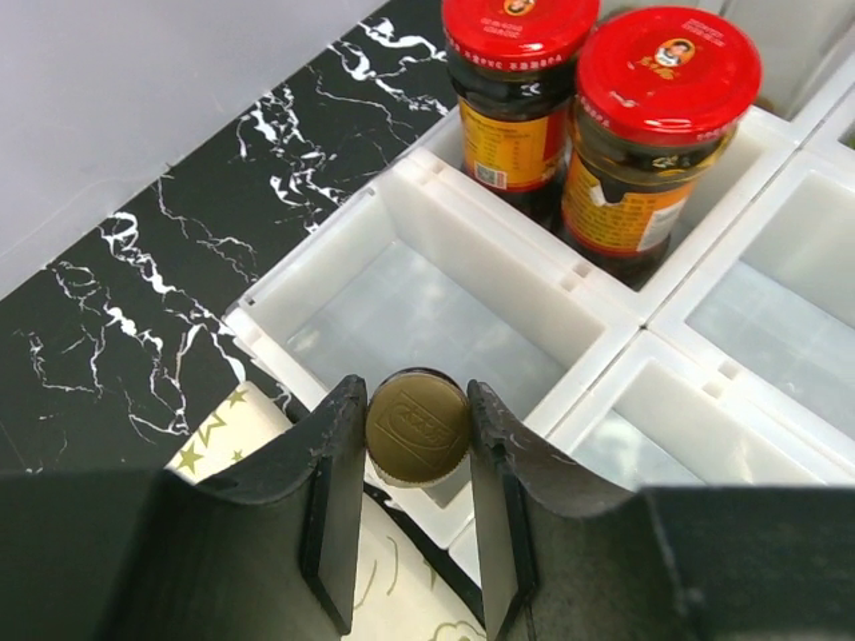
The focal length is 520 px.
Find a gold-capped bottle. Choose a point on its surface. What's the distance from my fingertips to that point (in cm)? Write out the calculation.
Where the fingertips would meet: at (422, 393), depth ~ 14.9 cm
Gold-capped bottle: at (418, 430), depth ~ 12.8 cm
Ahead = object depth - fingertip depth = 12.8 - 14.9 = -2.1 cm
Right of the fingertips ~ -0.1 cm
Down from the fingertips ~ 0.6 cm
Total distance = sqrt(ahead**2 + right**2 + down**2) = sqrt((-2.1)**2 + (-0.1)**2 + 0.6**2) = 2.2 cm
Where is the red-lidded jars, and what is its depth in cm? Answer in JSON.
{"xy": [661, 92], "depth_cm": 18.6}
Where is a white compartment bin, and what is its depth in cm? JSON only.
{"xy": [401, 200], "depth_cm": 28.1}
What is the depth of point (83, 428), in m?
0.313
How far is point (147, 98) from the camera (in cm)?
34.5
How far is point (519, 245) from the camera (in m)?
0.238
